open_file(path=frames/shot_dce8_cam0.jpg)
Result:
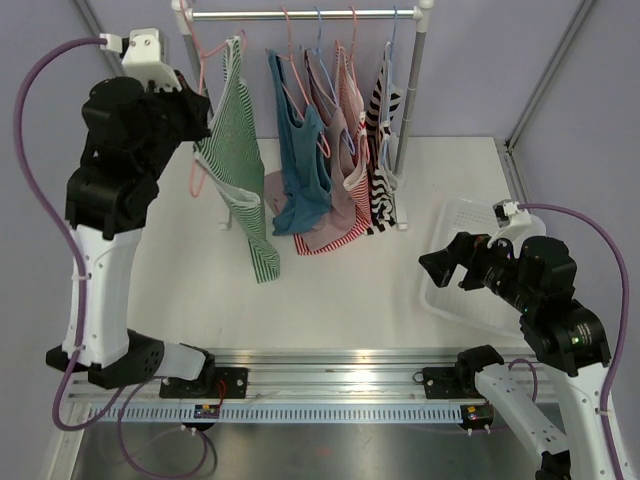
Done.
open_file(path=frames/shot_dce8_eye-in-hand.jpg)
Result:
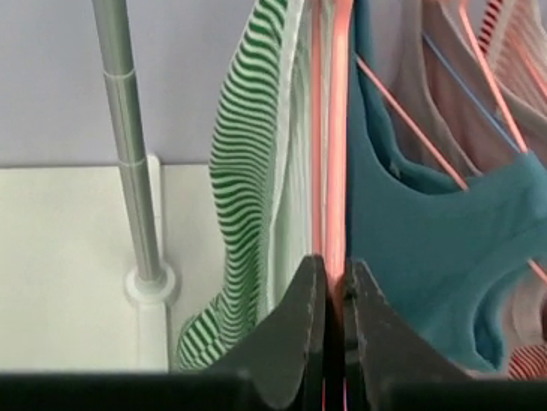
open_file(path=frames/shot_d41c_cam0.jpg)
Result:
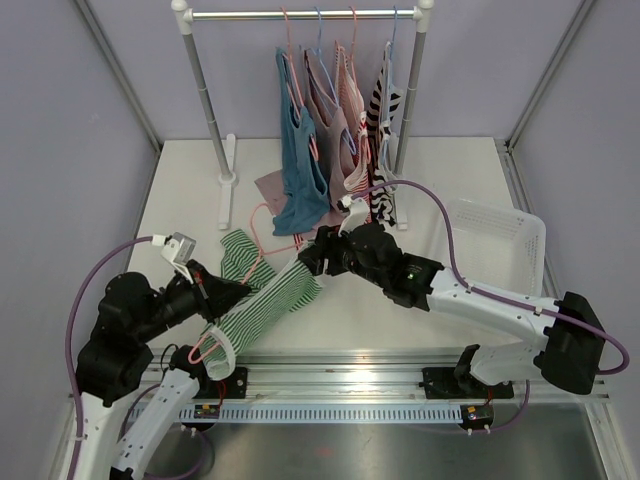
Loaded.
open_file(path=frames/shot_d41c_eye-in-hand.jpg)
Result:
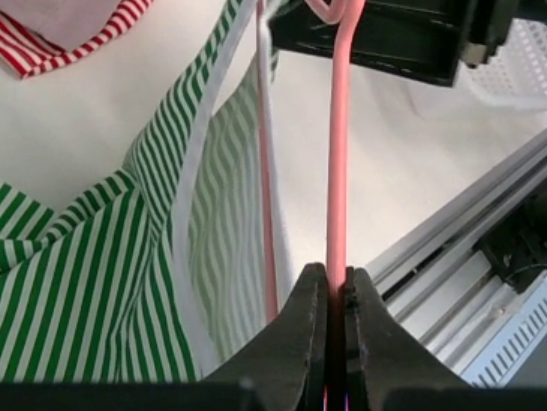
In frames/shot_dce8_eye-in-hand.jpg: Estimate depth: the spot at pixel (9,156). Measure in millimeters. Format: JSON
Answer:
{"answer_mm": 784}
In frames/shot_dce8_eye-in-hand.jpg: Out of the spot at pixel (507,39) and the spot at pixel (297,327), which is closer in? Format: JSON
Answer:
{"answer": "spot at pixel (297,327)"}
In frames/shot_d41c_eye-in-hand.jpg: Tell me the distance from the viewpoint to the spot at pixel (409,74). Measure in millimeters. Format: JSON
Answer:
{"answer_mm": 249}
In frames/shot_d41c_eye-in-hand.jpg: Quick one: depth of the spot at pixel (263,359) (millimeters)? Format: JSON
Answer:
{"answer_mm": 85}
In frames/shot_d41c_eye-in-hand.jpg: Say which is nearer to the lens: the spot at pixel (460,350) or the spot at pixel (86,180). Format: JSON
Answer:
{"answer": "spot at pixel (86,180)"}
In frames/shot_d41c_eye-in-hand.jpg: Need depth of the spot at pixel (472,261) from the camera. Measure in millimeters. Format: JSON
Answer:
{"answer_mm": 568}
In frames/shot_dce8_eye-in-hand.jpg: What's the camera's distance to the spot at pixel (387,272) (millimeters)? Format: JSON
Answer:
{"answer_mm": 564}
